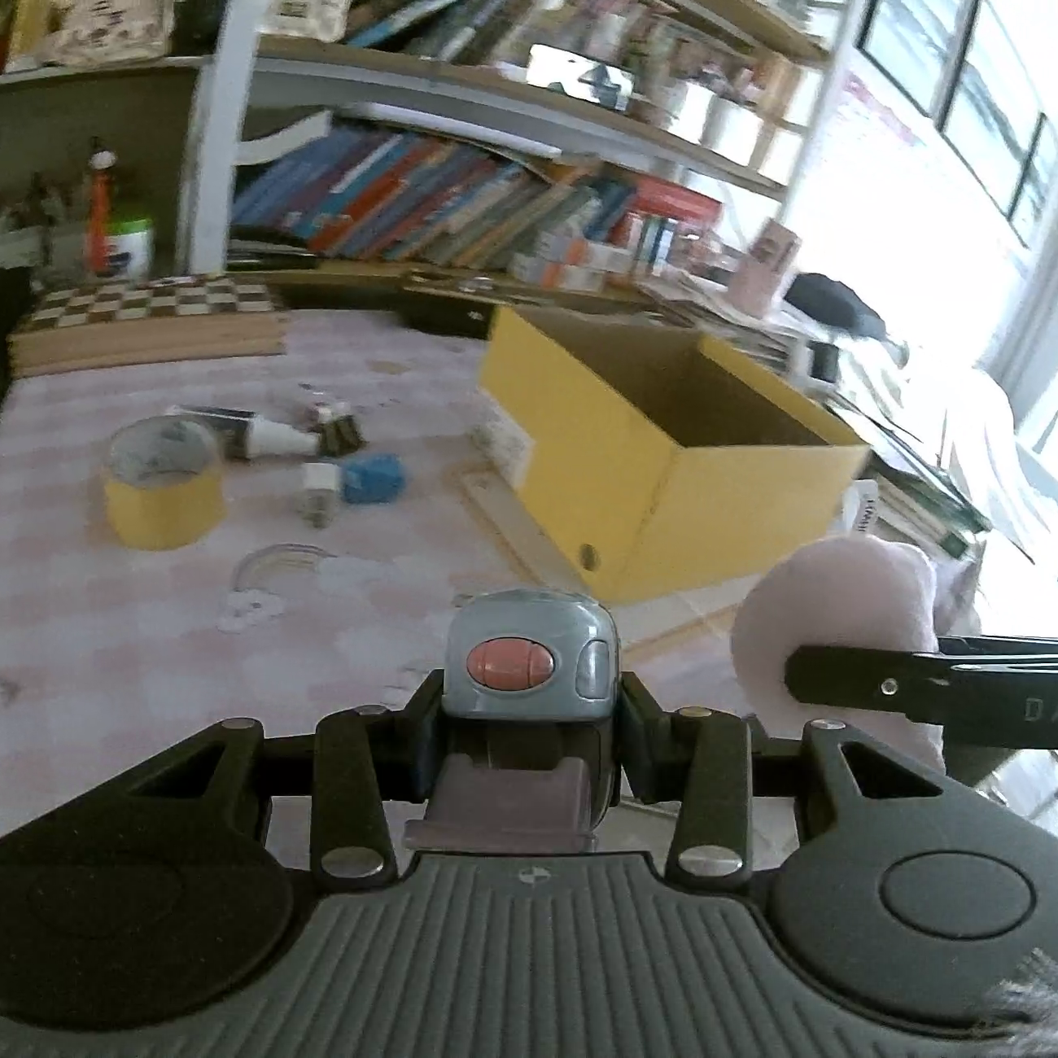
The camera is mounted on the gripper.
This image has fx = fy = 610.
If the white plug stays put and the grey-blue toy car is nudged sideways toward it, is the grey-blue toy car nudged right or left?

left

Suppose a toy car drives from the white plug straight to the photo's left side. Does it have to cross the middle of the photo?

no

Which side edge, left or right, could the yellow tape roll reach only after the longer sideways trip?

right

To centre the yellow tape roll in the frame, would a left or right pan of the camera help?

left

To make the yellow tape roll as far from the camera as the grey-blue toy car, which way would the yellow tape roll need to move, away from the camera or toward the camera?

toward the camera

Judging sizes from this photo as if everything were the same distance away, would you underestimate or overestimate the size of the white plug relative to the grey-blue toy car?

underestimate

